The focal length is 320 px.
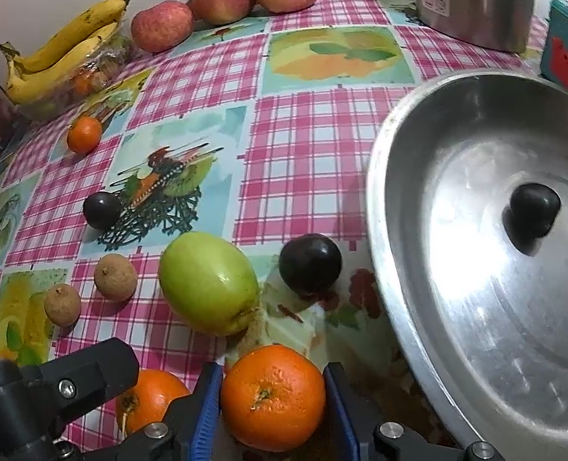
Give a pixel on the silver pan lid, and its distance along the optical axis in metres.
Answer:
[477, 348], 0.110 metres

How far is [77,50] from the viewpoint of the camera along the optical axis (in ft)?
0.960

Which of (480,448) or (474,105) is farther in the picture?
(474,105)

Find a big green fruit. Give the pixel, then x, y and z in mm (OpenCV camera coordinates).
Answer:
(209,283), at (-28, 19, 115)

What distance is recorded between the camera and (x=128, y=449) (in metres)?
0.057

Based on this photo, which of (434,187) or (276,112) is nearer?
(434,187)

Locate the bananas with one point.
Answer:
(61, 49)

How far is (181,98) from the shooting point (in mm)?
250

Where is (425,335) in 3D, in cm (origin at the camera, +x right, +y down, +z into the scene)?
(5.0, 3.4, 9.7)

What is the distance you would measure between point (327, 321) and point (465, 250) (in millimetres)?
75

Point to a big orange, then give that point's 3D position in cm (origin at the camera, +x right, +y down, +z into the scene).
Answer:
[274, 398], at (-0.3, 5.5, 9.3)

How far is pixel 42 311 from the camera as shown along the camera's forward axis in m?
0.177

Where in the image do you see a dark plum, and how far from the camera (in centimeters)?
(311, 263), 12.7 centimeters

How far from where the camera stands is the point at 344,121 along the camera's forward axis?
0.192 metres

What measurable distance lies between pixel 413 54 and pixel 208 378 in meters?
0.270

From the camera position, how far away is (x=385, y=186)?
123 mm

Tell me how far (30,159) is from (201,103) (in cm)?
25.9

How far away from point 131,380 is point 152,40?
38.3 centimetres

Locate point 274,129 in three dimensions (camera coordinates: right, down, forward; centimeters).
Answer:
(-0.6, -6.7, 20.1)

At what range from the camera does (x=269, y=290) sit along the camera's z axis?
14.6 centimetres

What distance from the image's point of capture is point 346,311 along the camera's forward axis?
0.437 ft

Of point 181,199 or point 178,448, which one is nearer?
point 178,448

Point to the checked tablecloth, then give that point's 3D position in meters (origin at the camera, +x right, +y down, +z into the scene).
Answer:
(307, 163), at (0.014, -0.039, 0.179)
